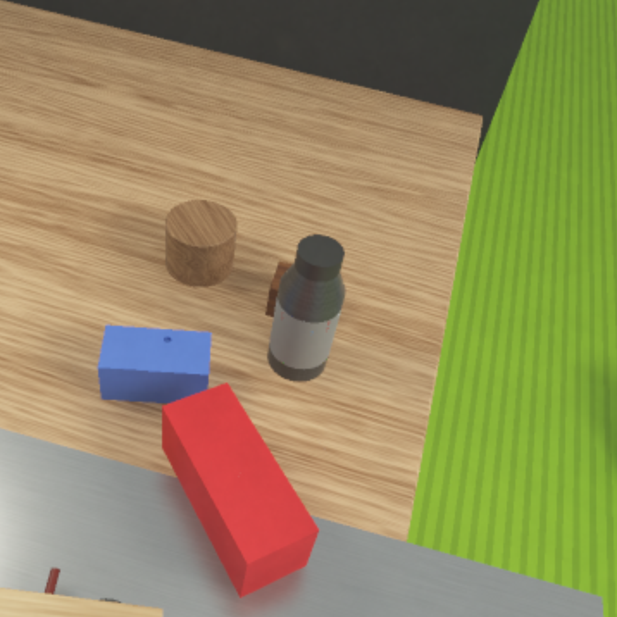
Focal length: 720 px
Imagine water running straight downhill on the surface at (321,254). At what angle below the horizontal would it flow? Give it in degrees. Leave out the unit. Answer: 0
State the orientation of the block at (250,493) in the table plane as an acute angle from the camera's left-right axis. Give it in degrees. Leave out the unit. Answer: 59
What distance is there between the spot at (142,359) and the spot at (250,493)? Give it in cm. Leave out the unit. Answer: 12.5
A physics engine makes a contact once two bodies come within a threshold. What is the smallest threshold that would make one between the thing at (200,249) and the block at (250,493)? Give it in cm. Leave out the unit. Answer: 13.1
